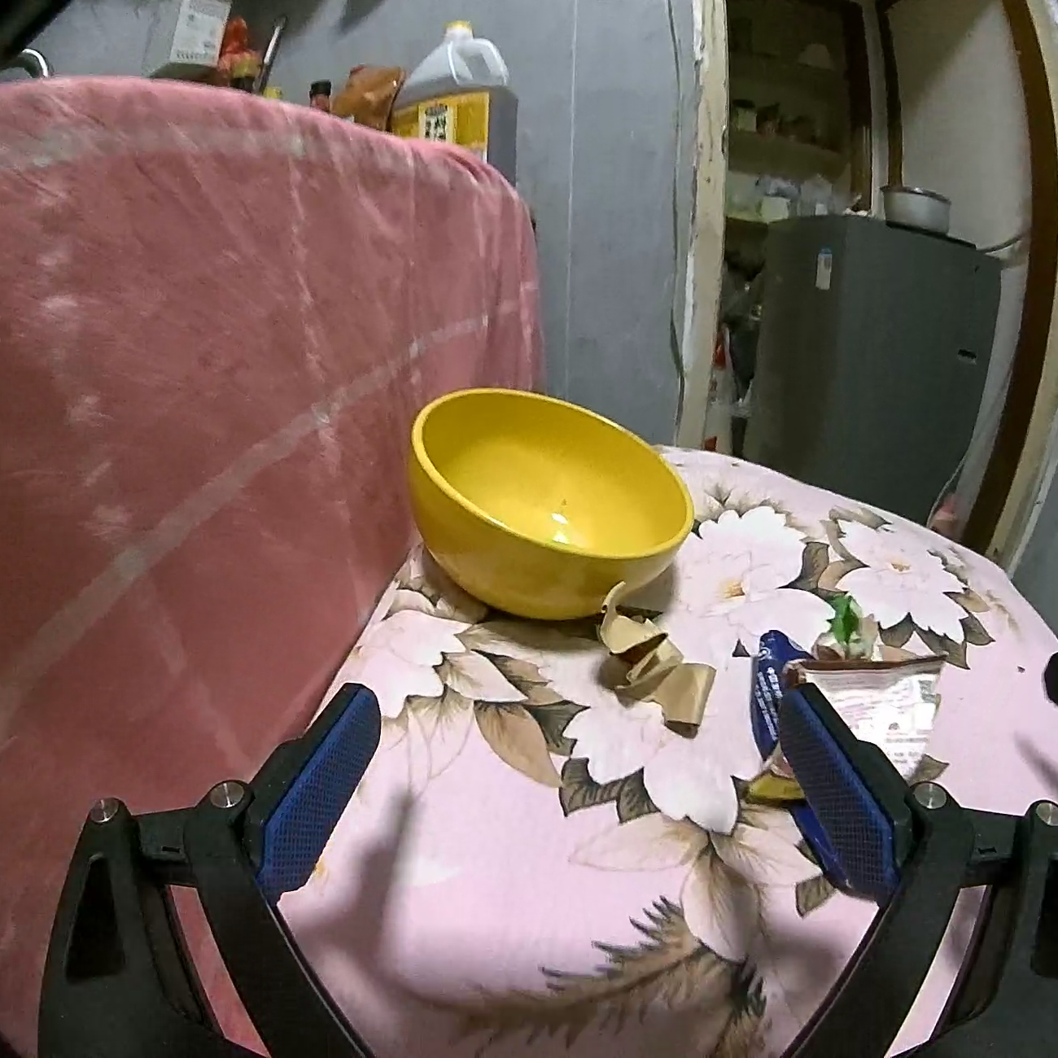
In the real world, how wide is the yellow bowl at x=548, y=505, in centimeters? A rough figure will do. roughly 12 centimeters
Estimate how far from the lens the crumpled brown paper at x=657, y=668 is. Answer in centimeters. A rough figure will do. roughly 19 centimeters
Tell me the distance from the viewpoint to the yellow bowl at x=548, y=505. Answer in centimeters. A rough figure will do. roughly 29 centimeters
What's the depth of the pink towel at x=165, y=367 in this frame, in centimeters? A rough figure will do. roughly 9 centimeters
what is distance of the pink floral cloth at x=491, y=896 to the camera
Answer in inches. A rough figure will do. roughly 5 inches
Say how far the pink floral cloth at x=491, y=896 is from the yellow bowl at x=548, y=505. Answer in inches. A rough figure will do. roughly 9 inches
